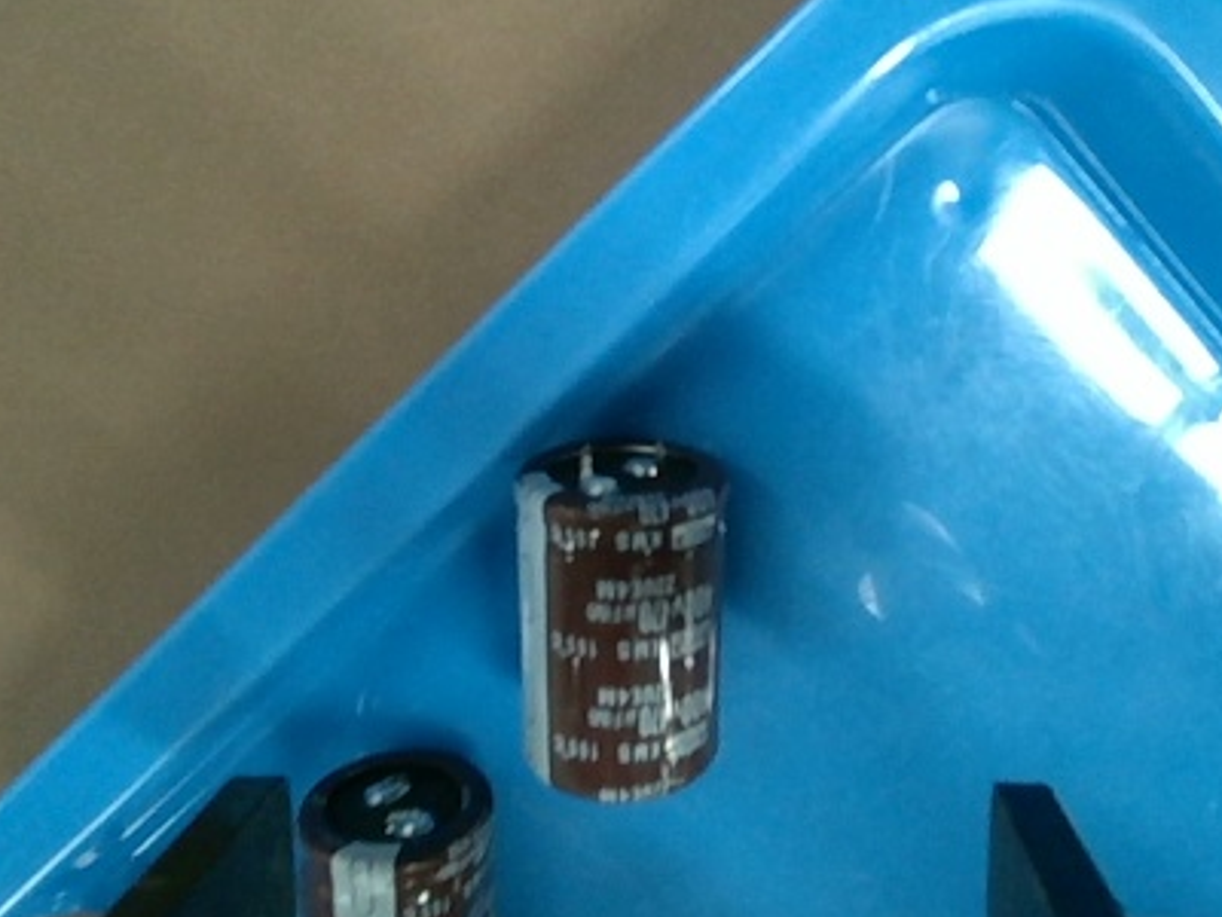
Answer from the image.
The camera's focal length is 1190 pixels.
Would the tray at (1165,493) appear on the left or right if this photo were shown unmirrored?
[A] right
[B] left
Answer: A
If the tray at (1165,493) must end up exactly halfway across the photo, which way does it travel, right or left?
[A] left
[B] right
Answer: A
